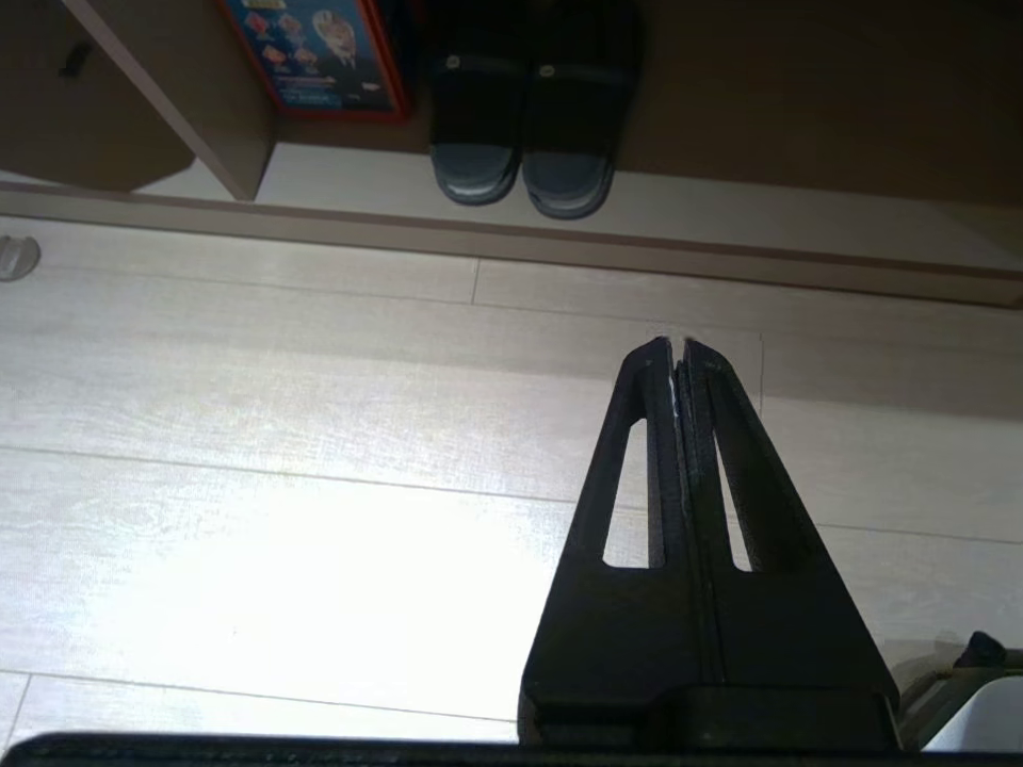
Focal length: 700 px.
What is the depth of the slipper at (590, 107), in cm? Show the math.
True size ~ 9.8 cm
Endpoints: (529, 98), (627, 114)
Size in pixels = sqrt((627 - 529)**2 + (114 - 98)**2) = 99 px
Distance = focal length * true size / size in pixels = 700 * 9.8 / 99 = 69.3 cm
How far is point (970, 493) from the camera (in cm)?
68.0
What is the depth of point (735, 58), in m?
0.738
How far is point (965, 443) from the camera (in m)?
0.695
